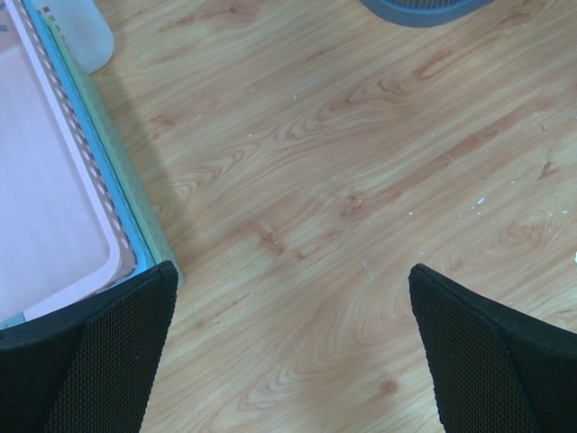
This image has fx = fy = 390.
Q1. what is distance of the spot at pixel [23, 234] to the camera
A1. approx. 32.5 centimeters

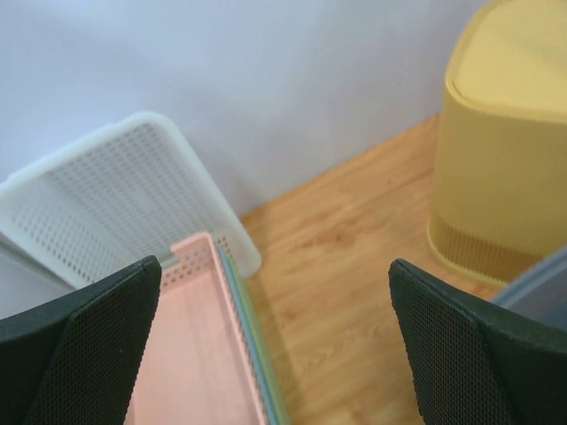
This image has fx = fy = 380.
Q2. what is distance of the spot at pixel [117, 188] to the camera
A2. approx. 56.3 centimeters

